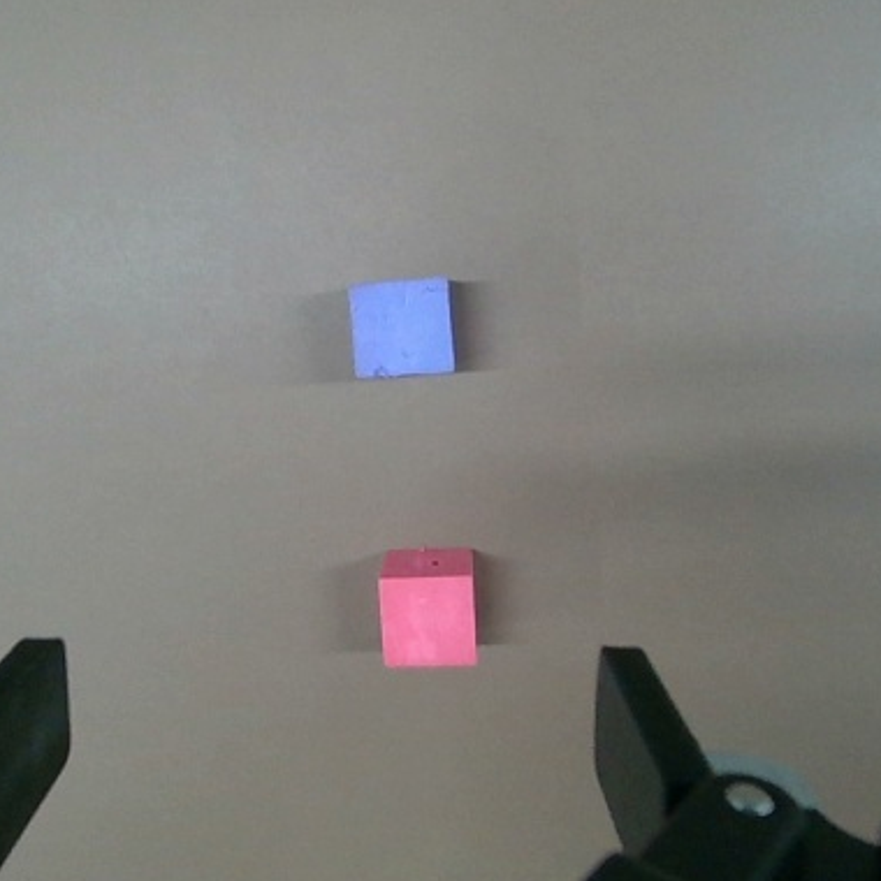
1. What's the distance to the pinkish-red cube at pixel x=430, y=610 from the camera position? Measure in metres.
0.574 m.
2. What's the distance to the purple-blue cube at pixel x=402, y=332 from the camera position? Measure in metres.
0.560 m.
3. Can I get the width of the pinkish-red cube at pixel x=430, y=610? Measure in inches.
2.5 in.
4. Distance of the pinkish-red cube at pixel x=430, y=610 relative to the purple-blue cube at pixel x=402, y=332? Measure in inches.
7.0 in.
